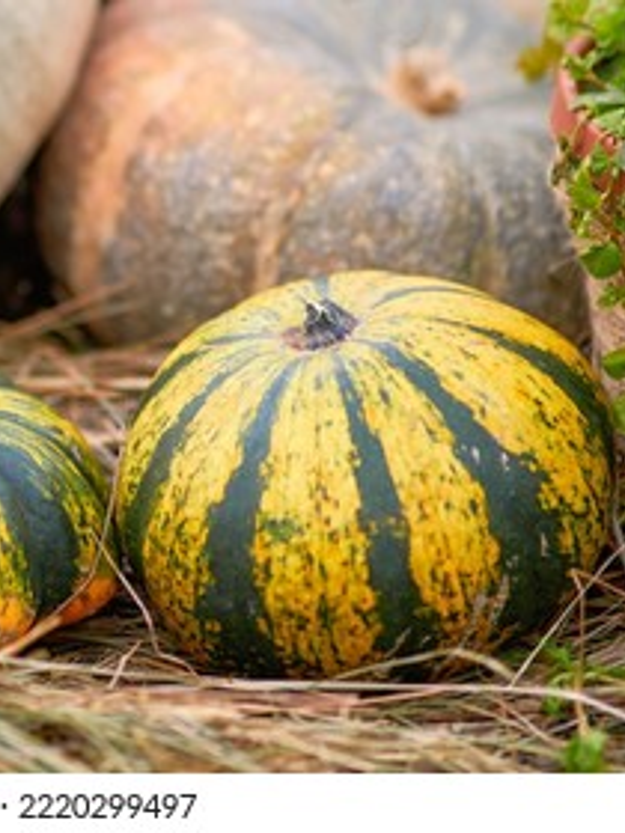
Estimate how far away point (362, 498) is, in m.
1.435
